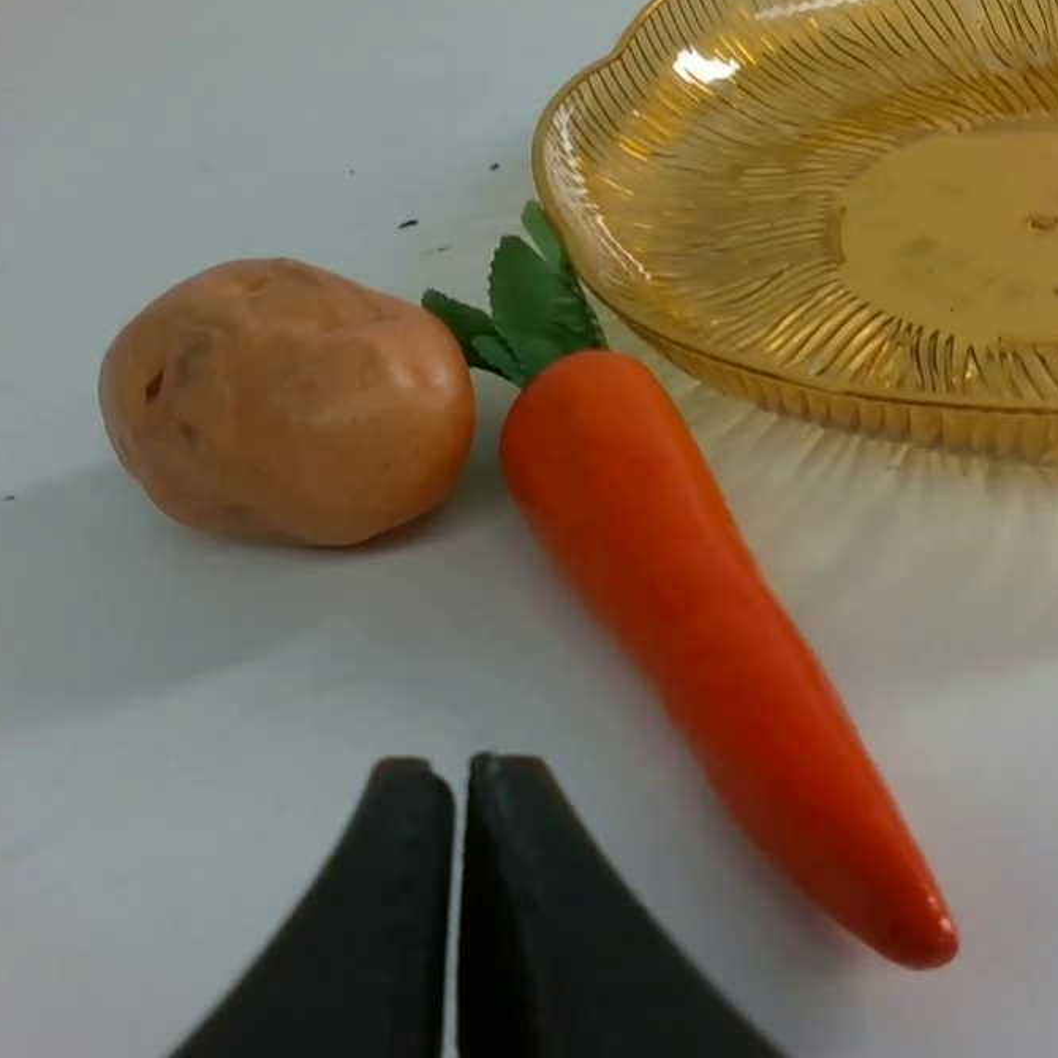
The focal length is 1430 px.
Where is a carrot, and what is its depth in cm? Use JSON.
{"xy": [706, 614], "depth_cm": 26.2}
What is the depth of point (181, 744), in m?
0.300
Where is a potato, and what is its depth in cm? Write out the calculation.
Position in the image: (287, 400)
Edge pixels: (100, 370), (474, 436)
Apparent size = √((474 − 100)² + (436 − 370)²) = 380 px
Physical size ≈ 8.5 cm
Distance from the camera = focal length × physical size / apparent size = 1430 × 8.5 / 380 = 32.0 cm
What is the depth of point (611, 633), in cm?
30.3
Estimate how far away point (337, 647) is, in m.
0.313
